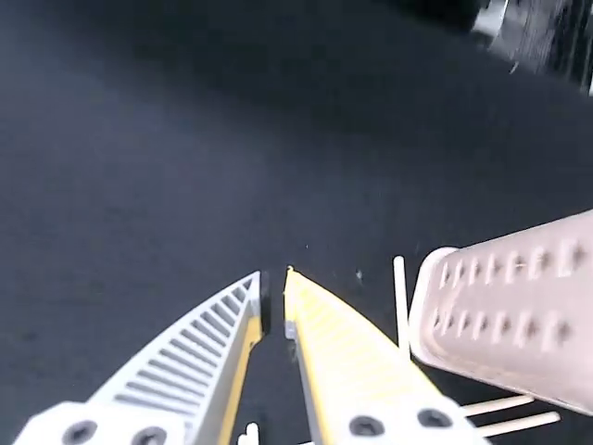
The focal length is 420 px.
<question>The spot at (30, 246) or the spot at (236, 313): which one is nearer the camera?
a) the spot at (30, 246)
b) the spot at (236, 313)</question>
<answer>b)</answer>
<question>Depth estimate for the spot at (121, 62), please.
a) 27.5 cm
b) 12.7 cm</question>
<answer>a)</answer>
<question>camera to the spot at (151, 79) distance pls
a) 27.5 cm
b) 13.3 cm</question>
<answer>a)</answer>
<question>So how far away from us is the spot at (446, 162) in this picture?
a) 41.9 cm
b) 28.7 cm</question>
<answer>b)</answer>
